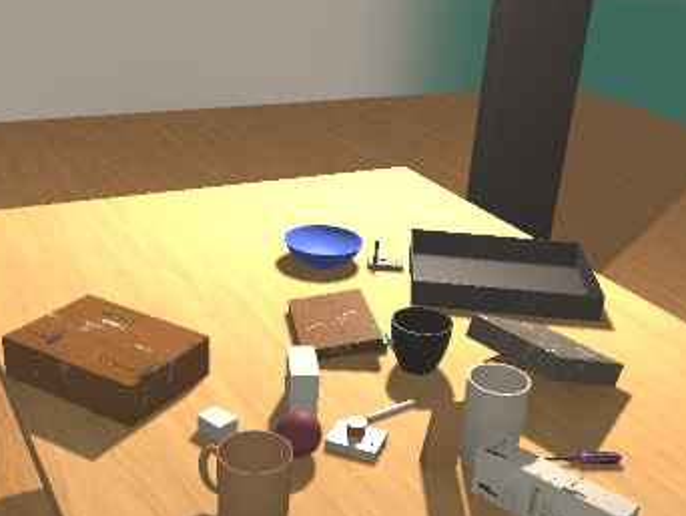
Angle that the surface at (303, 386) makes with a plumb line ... 2°
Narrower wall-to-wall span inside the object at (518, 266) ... 23.1cm
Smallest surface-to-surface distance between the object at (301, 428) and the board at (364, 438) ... 1.2cm
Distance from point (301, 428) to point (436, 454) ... 16.3cm
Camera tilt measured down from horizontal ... 23°
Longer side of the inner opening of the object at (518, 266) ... 30.6cm
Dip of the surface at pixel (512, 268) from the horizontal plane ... 2°
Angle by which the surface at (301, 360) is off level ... 0°
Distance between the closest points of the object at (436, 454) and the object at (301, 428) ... 12.1cm
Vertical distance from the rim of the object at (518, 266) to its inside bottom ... 4.4cm
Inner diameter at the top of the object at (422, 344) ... 8.4cm
